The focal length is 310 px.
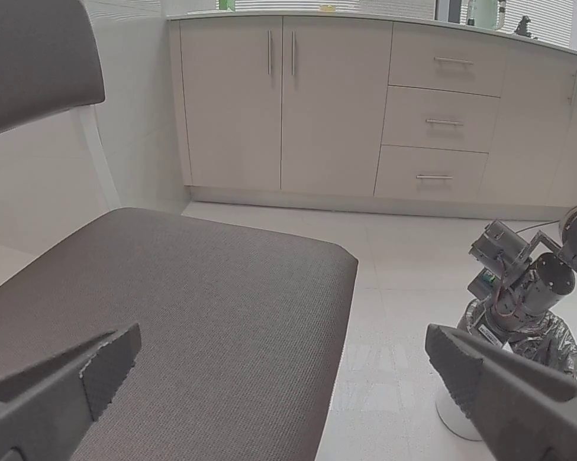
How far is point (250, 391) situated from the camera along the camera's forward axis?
21.0 centimetres

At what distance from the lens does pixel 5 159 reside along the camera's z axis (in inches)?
26.27

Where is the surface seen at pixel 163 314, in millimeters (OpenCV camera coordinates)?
(-111, 78, 263)

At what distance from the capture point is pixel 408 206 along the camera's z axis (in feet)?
4.149

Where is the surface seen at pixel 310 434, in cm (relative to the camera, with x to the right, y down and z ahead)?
(1.6, 14.2, 19.6)

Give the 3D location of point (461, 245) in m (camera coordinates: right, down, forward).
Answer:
(0.680, 0.076, 1.126)

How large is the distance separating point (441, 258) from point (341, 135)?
581mm

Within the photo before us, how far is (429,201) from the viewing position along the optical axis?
1.241m

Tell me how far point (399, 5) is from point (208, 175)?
1230mm

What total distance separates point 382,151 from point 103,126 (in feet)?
3.058

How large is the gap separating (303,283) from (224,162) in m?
0.964

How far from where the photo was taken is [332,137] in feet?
3.555

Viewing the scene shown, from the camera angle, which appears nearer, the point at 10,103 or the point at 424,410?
the point at 10,103

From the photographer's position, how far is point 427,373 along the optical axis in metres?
0.691

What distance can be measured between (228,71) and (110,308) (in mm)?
951

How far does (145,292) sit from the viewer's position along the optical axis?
0.283 m

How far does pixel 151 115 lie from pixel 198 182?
1.269ft

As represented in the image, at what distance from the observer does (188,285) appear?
0.297 meters

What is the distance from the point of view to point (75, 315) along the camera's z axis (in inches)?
9.89

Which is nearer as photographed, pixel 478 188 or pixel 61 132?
pixel 61 132

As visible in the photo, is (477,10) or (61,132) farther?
(477,10)

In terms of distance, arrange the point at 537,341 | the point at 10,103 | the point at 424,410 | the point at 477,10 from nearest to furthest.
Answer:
the point at 10,103 < the point at 537,341 < the point at 424,410 < the point at 477,10

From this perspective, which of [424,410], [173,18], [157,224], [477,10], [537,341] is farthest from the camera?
[477,10]
